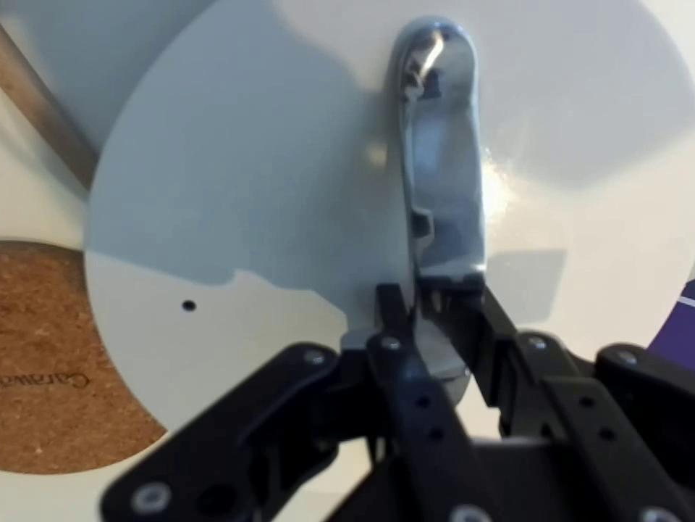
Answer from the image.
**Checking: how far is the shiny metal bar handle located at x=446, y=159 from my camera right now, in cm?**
14.3

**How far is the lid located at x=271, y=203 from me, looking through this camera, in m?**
0.155

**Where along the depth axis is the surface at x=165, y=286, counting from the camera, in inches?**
6.4

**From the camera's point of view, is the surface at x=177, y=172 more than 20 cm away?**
no

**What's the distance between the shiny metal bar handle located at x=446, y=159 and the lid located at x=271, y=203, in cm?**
5.1

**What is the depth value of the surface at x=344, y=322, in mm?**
177

